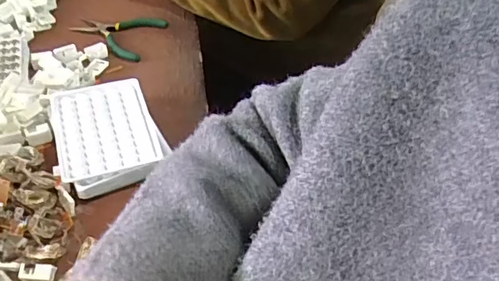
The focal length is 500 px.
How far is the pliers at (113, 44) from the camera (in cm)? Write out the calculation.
Edge pixels: (69, 29), (168, 25)
True span across the line of sight ~ 13.5 cm
Span in the image = sqrt((168 - 69)**2 + (29 - 25)**2) = 99 px
Depth = focal length * true span / span in the image = 500 * 13.5 / 99 = 68.2 cm
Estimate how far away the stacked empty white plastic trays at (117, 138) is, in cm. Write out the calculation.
Edge pixels: (58, 172), (163, 137)
True span across the line of sight ~ 11.5 cm
Span in the image = sqrt((163 - 58)**2 + (172 - 137)**2) = 111 px
Depth = focal length * true span / span in the image = 500 * 11.5 / 111 = 51.8 cm
